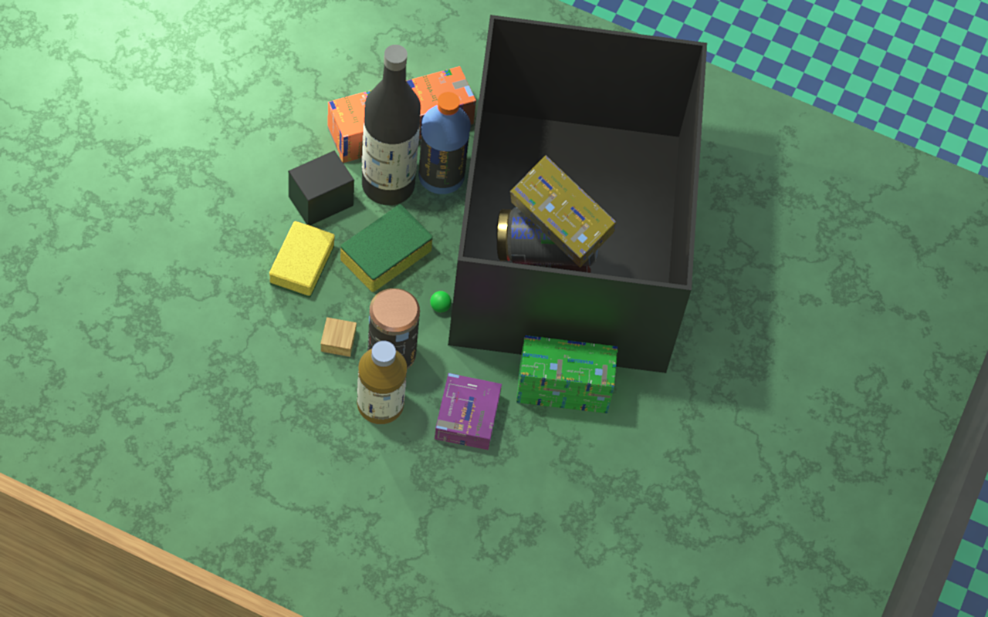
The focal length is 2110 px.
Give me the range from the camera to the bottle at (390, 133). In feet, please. 9.3
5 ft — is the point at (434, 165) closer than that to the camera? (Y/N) N.
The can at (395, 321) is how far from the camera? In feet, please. 9.0
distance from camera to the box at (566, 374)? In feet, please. 9.1
